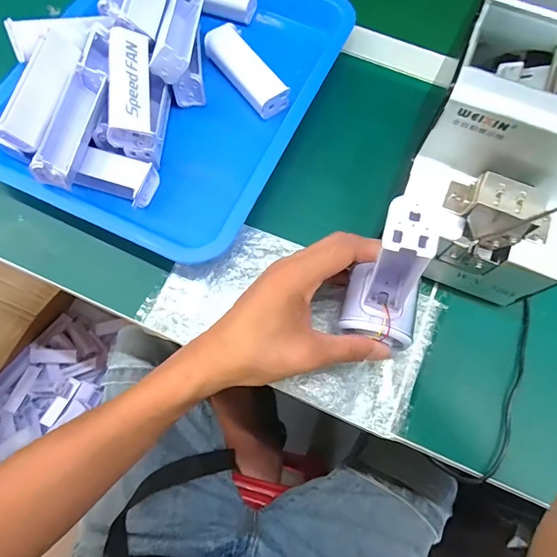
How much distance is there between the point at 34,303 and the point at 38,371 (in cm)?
20.4

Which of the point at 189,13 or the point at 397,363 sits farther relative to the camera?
the point at 189,13

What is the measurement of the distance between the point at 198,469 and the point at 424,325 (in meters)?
0.307

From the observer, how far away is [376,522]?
485 mm

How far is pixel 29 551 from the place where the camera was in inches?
11.58

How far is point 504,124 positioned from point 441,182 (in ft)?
0.186

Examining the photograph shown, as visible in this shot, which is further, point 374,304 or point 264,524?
point 264,524

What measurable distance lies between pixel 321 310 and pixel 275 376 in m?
0.082

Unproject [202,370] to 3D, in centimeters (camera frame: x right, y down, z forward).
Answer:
(-5.1, 6.2, 27.5)

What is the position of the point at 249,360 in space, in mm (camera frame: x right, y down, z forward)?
(-19, 55, 272)

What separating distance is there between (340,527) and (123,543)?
246 millimetres

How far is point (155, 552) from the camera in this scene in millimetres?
420

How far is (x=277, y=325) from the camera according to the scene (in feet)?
0.901

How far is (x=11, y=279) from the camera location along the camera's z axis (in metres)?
0.733

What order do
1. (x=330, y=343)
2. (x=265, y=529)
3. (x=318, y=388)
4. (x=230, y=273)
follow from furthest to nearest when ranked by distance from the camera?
(x=265, y=529), (x=230, y=273), (x=318, y=388), (x=330, y=343)

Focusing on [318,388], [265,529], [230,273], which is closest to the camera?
[318,388]

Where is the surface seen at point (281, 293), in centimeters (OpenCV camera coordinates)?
(0.2, 1.0, 27.6)

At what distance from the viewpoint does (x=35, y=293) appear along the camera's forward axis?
781 millimetres

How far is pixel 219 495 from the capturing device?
0.475 metres

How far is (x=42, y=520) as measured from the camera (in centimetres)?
28.5

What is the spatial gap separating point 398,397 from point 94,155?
32.8cm

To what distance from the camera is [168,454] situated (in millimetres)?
457

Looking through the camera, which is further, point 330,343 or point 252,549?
point 252,549
